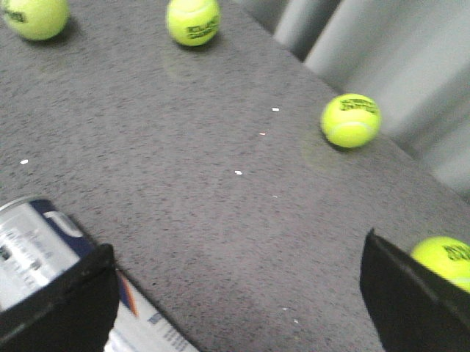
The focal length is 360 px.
The physical width of the tennis ball at (351, 119) comes out to 0.068 meters.
